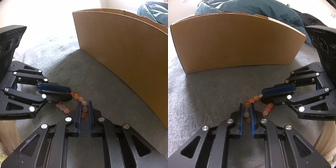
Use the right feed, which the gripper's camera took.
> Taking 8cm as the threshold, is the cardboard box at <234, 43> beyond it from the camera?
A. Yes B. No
A
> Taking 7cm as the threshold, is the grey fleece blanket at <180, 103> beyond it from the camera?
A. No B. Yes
B
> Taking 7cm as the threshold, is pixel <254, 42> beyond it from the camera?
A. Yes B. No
A
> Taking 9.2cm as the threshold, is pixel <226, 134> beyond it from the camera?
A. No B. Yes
A
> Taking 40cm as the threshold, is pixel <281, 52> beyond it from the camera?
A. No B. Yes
A
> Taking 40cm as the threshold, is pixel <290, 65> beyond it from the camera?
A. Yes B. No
B
